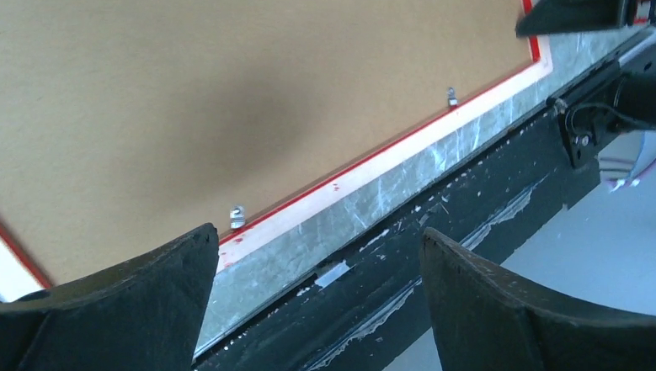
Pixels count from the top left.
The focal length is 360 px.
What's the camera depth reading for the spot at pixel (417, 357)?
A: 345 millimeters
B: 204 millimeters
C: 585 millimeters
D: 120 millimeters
A
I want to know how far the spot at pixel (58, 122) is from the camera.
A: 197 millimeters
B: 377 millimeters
A
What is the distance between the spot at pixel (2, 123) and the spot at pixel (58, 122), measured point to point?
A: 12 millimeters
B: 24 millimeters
B
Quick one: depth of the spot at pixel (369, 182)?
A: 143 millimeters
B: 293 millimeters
B
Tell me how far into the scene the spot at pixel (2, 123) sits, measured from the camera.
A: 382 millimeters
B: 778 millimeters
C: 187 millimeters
C
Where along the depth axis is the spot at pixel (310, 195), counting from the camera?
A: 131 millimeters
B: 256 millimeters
B
